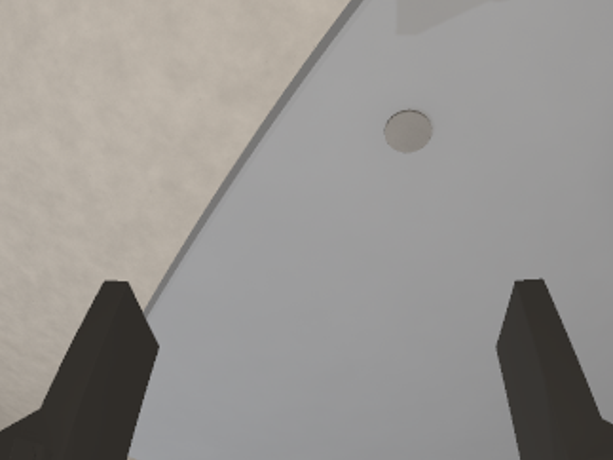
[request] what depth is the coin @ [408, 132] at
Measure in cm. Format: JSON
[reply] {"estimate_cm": 19.1}
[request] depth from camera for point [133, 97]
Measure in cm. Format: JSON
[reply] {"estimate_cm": 87.4}
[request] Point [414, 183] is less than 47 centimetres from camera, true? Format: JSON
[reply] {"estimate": true}
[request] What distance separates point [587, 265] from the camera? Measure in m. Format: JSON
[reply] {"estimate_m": 0.236}
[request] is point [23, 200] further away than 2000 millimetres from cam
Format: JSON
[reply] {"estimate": false}
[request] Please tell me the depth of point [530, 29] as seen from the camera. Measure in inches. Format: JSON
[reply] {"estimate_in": 6.3}
